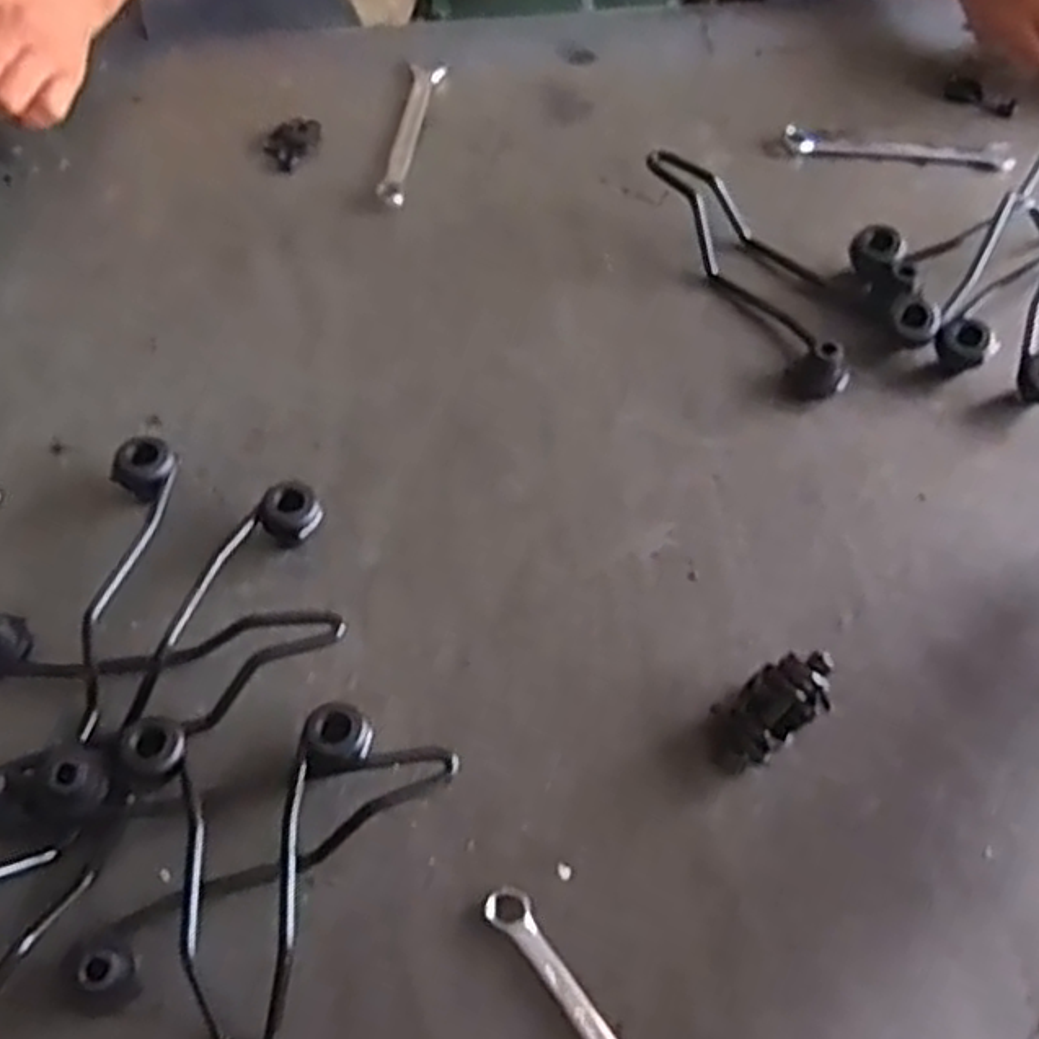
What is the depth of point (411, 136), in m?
0.737
